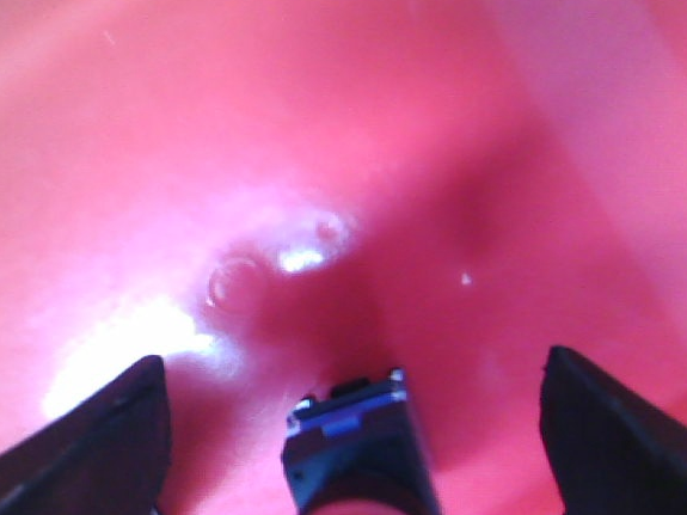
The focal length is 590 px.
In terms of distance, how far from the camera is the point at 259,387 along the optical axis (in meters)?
0.161

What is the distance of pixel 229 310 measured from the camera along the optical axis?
0.520 feet

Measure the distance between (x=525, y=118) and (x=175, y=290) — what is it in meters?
0.102

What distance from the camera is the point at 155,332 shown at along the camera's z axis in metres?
0.160

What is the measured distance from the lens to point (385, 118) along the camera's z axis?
15.0 centimetres

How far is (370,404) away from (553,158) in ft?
0.253

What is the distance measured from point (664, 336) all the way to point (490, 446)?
54mm

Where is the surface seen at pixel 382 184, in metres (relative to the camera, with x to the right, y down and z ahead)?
(0.010, -0.019, 0.152)

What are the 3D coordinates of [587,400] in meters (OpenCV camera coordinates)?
(0.039, 0.023, 0.095)

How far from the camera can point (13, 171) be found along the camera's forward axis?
0.511ft

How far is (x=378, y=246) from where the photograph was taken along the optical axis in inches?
6.08

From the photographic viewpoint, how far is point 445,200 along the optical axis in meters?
0.152

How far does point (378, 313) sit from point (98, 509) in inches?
3.37

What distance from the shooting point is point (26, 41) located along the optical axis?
150 mm

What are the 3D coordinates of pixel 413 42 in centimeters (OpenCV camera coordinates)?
(1.8, -5.4, 14.7)

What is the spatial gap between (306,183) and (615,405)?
91 millimetres

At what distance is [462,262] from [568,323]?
0.032 metres

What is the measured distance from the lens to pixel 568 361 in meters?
0.106
